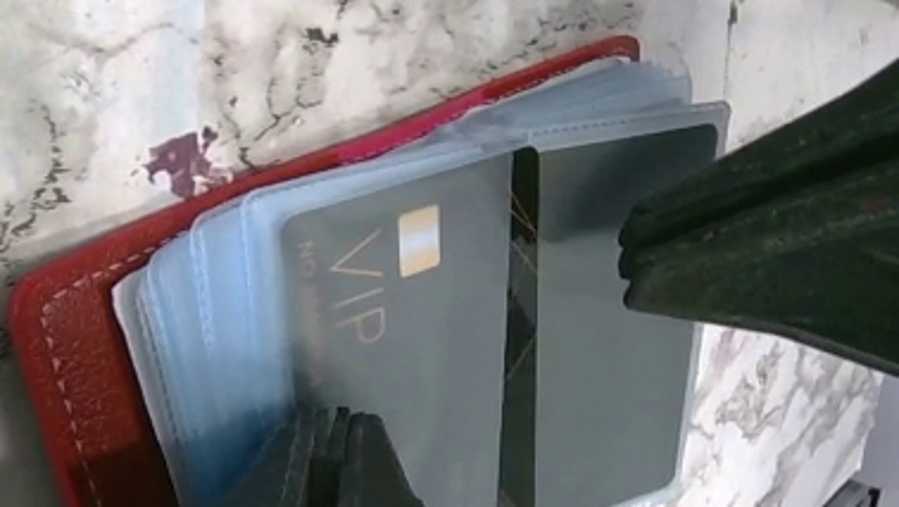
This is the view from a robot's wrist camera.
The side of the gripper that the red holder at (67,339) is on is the left.
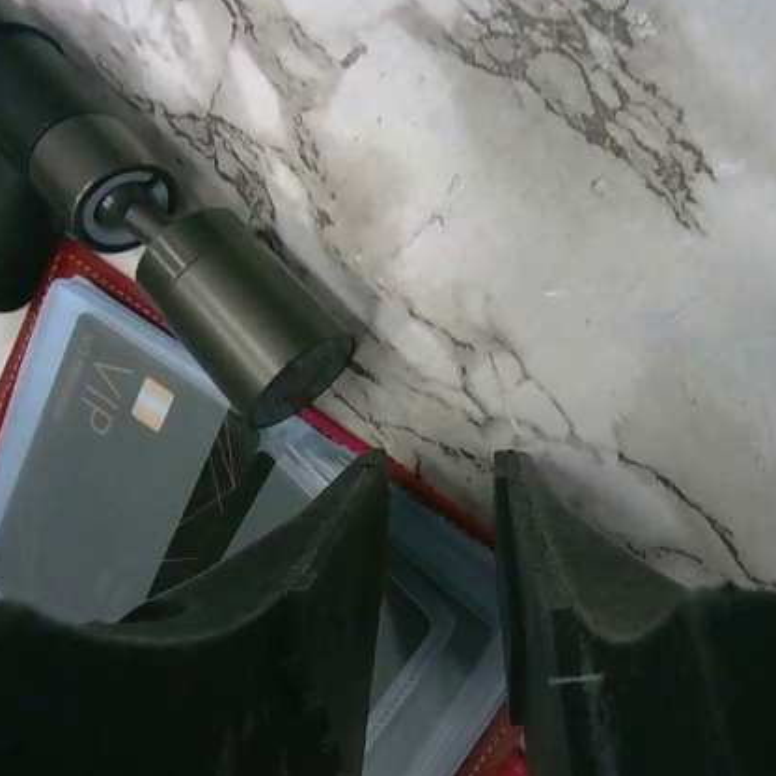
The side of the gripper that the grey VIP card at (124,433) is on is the left.
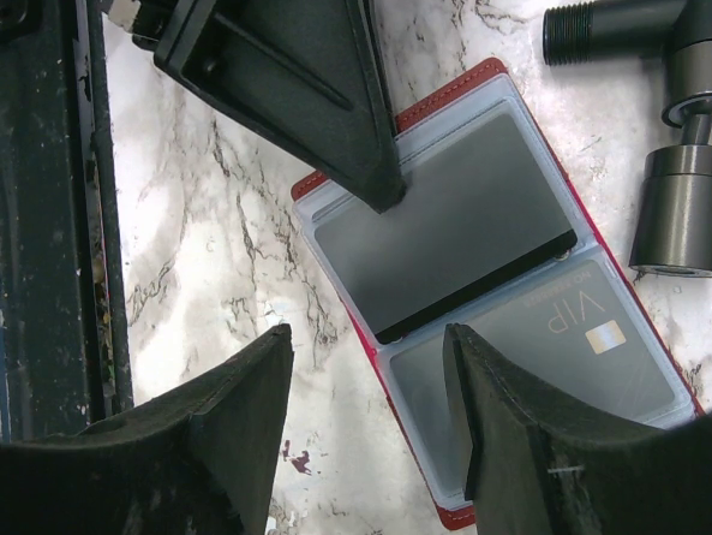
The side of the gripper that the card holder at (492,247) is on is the right.
